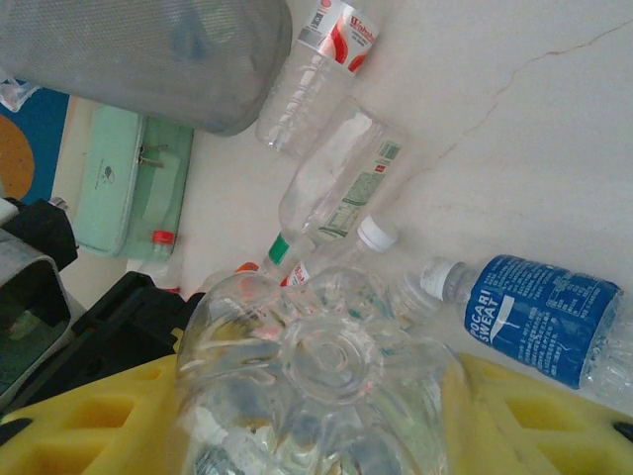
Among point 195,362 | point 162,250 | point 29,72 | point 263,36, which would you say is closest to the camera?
point 195,362

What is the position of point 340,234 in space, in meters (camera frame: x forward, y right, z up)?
(0.366, 0.025, 0.003)

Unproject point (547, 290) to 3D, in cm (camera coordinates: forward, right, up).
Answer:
(22.2, 13.4, -3.0)

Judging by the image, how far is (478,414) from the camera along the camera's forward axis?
0.214ft

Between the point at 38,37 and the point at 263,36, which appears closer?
the point at 38,37

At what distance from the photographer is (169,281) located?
586 millimetres

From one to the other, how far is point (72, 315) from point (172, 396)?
10.2 cm

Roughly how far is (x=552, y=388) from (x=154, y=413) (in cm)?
7.3

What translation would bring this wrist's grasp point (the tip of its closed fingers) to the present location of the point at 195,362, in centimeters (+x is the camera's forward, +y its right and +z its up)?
(-0.8, -2.8, 0.6)

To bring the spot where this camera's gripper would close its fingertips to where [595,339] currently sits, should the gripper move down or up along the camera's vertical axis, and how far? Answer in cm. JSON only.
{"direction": "down", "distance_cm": 2.1}

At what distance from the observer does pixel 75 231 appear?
679 mm

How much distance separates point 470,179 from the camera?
0.318m

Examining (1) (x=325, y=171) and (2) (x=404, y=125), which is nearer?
(1) (x=325, y=171)

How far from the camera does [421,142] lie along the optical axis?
35.1 centimetres

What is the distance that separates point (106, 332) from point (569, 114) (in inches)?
12.45

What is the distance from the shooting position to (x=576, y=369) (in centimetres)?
20.9

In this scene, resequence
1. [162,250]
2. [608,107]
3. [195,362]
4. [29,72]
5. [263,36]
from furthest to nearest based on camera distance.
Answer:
[162,250] → [263,36] → [29,72] → [608,107] → [195,362]

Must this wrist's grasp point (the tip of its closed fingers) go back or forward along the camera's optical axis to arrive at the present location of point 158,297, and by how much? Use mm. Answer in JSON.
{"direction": "forward", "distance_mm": 65}

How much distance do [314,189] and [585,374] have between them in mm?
235

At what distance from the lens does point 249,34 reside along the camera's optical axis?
0.437 metres

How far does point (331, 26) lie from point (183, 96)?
0.604 feet

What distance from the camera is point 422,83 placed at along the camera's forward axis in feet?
1.173

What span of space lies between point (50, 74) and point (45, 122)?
37.6cm

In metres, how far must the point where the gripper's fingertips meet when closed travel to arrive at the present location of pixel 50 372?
0.102

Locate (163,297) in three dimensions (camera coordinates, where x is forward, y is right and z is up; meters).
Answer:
(0.159, -0.062, -0.025)

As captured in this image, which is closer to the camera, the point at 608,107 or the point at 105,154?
the point at 608,107

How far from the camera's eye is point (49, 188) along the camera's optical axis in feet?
2.240
